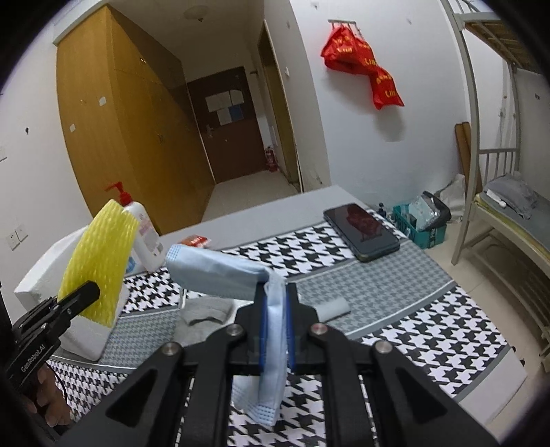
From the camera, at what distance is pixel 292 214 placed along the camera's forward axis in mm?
462

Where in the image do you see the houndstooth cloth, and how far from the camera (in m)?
[395, 292], 0.226 m

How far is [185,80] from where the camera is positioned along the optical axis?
2.71 metres

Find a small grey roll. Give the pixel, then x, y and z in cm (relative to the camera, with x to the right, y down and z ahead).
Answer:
(332, 308), at (6.5, 8.5, 22.5)

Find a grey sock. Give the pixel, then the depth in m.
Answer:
(206,311), 0.245 m

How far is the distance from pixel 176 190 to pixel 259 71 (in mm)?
2216

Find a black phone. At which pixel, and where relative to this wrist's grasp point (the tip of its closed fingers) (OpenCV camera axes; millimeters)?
(361,232), offset (141, -39, 199)

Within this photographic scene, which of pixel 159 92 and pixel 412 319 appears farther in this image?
pixel 159 92

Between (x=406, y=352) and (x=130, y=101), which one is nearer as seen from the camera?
(x=406, y=352)

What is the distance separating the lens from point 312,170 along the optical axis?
5.529ft

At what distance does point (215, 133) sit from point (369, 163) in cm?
298.7

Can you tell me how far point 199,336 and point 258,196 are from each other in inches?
102.00

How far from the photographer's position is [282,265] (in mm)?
325

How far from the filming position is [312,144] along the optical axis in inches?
56.27

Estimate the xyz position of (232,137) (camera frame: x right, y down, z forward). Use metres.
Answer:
(-0.762, -1.726, 3.431)

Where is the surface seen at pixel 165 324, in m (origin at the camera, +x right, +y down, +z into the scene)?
(-0.164, 0.134, 0.264)

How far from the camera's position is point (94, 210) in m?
1.23

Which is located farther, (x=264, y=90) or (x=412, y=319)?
(x=264, y=90)

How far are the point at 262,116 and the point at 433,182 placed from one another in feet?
9.77

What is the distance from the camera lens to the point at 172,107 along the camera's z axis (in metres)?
2.07

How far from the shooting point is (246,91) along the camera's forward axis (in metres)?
3.04

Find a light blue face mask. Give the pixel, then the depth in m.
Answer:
[220,272], 0.124 m
